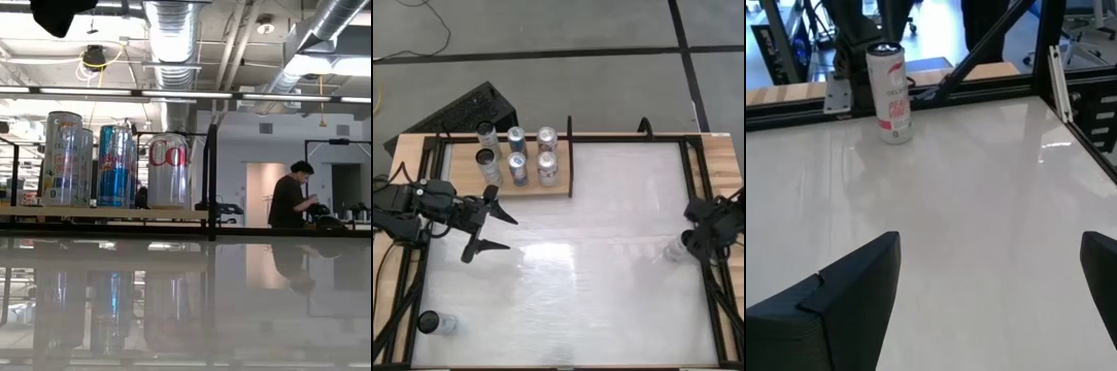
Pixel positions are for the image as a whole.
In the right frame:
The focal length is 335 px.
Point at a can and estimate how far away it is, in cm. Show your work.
Position in the image: (891, 91)
Edges: (883, 42), (895, 143)
Size in the image = sqrt((895 - 883)^2 + (143 - 42)^2) = 102 px
Real size: about 16.6 cm
Depth = focal length * real size / size in the image = 335 * 16.6 / 102 = 54.5 cm
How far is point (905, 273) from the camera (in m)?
0.406
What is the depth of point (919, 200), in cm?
50.2
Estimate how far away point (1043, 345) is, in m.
0.341
